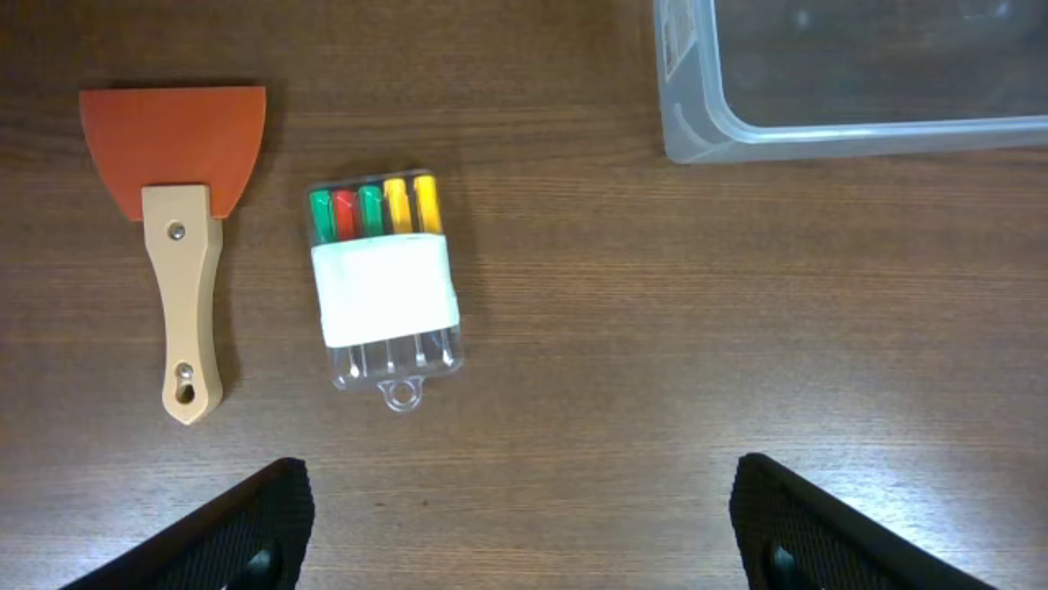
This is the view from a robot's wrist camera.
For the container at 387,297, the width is 0.07 m.
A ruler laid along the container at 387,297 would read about 0.13 m.
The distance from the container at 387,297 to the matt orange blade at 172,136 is 0.15 m.
